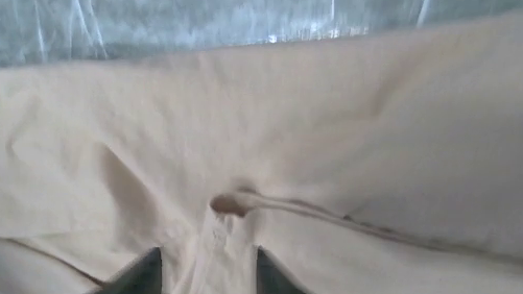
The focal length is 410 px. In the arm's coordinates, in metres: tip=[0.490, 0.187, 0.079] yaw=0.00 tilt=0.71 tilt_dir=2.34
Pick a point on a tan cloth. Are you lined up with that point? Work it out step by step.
Tan cloth: pixel (382, 160)
Going straight down, the gripper lands at: (270, 210)
Offset right in the image ≈ 0.045 m
Offset up in the image ≈ 0.030 m
Image right, in the arm's axes = (cos(yaw), sin(yaw)) = (cos(0.00), sin(0.00)) = (1.000, 0.000)
Image up, in the arm's axes = (-sin(yaw), cos(yaw)) = (0.000, 1.000)
Move = offset right · image right + offset up · image up = 0.045 · (1.000, 0.000) + 0.030 · (0.000, 1.000) = (0.045, 0.030) m
Goal = tip + move = (0.490, 0.187) + (0.045, 0.030) = (0.535, 0.217) m
Length of the move = √(0.045² + 0.030²) = 0.054 m
Lined up (within 0.02 m)? 0.054 ≥ 0.02, so no
